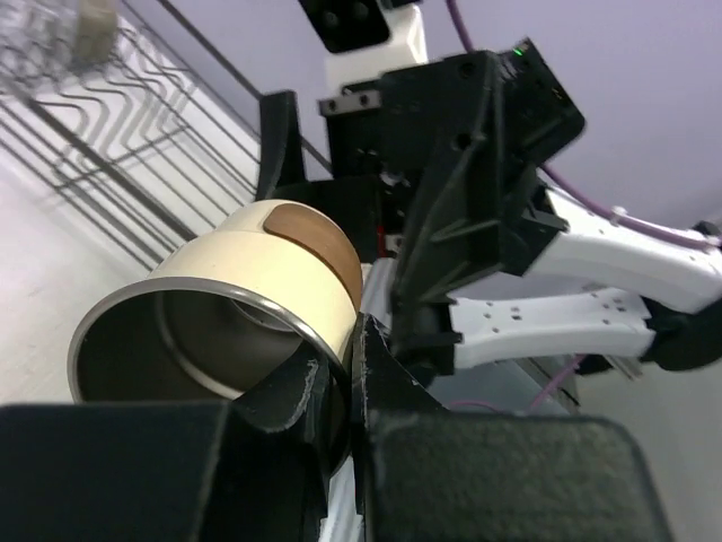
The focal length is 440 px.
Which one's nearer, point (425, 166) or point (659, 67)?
It's point (425, 166).
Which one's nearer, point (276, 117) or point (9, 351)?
It's point (276, 117).
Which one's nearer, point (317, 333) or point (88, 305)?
It's point (317, 333).
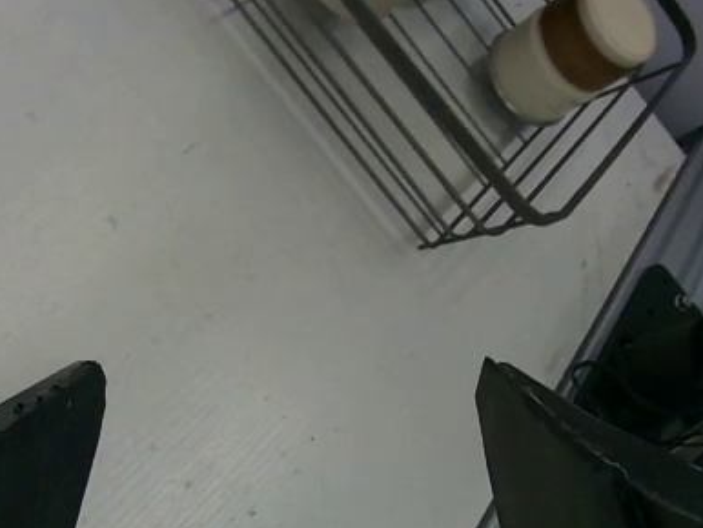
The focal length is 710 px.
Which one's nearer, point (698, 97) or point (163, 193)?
It's point (163, 193).
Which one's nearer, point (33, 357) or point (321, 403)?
It's point (33, 357).
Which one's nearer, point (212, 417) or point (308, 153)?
It's point (212, 417).
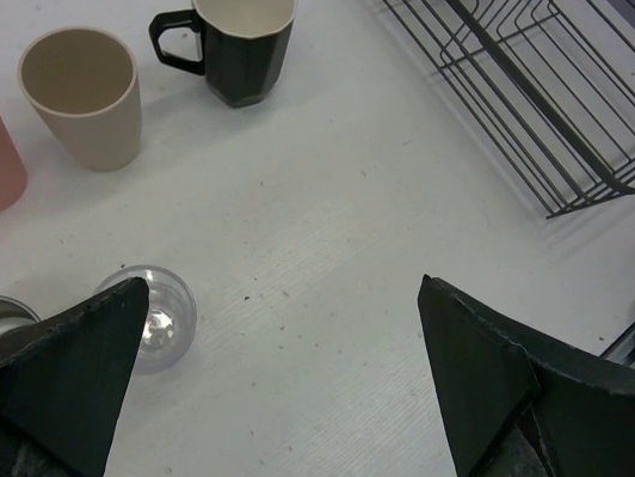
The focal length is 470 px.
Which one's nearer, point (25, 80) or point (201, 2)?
It's point (25, 80).
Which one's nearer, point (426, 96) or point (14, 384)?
It's point (14, 384).
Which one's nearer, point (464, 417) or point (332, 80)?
It's point (464, 417).
